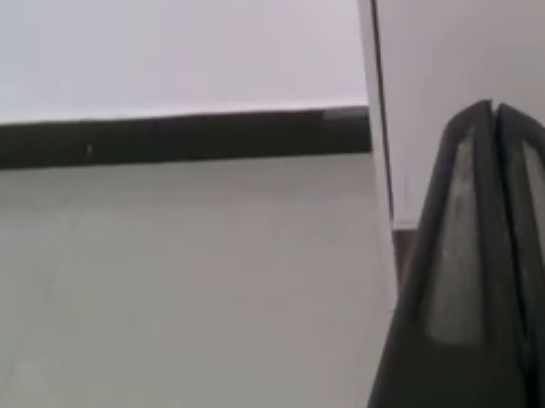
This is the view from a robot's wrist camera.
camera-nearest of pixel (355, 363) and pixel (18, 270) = pixel (355, 363)
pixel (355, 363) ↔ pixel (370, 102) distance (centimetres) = 26.3
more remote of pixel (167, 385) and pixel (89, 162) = pixel (89, 162)
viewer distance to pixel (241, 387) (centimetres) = 65.0
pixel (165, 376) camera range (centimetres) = 67.3
